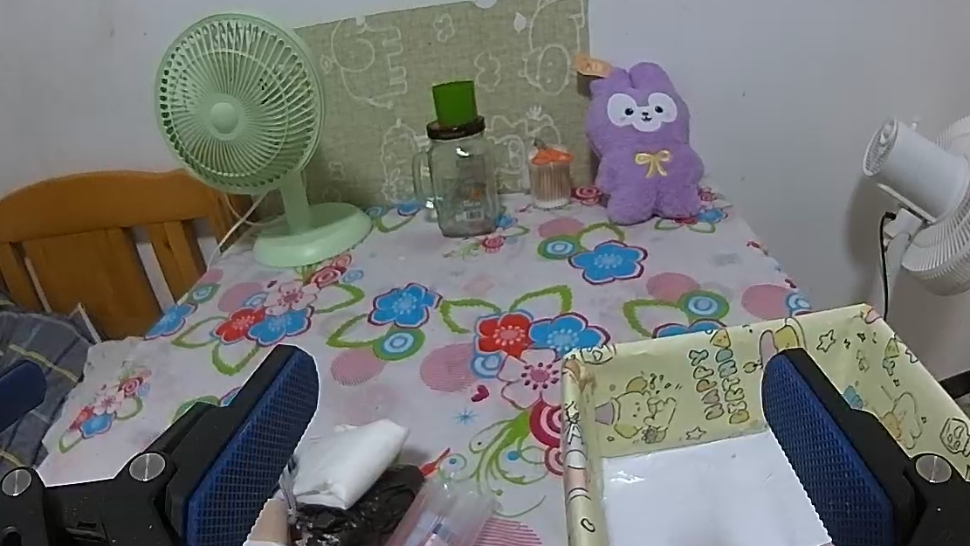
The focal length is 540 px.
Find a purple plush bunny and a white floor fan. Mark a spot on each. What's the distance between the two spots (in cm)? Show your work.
Purple plush bunny: at (637, 114), depth ~ 67.1 cm
White floor fan: at (962, 189), depth ~ 60.0 cm
Gap in the image plane ~ 49.5 cm
Depth gap = 67.1 - 60.0 = 7.1 cm
Distance = sqrt(gap in the image plane**2 + depth gap**2) = sqrt(49.5**2 + 7.1**2) = 50.0 cm
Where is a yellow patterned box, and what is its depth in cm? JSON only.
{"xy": [632, 398], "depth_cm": 29.7}
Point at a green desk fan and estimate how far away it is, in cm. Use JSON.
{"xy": [239, 94], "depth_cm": 51.3}
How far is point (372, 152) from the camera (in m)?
0.78
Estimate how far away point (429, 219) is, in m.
0.73
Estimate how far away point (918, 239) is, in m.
0.67
